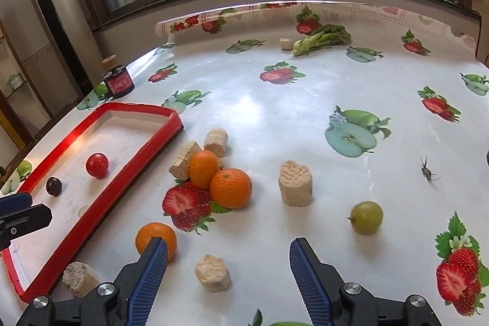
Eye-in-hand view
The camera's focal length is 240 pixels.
Vertical direction of the green vegetable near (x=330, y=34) from the orange near (x=231, y=186) in the frame: up
Taking the orange near (x=231, y=186) as reference, the green vegetable appears on the right side in the photo.
Compared with the orange near (x=231, y=186), the green vegetable is, in distance from the camera, farther.
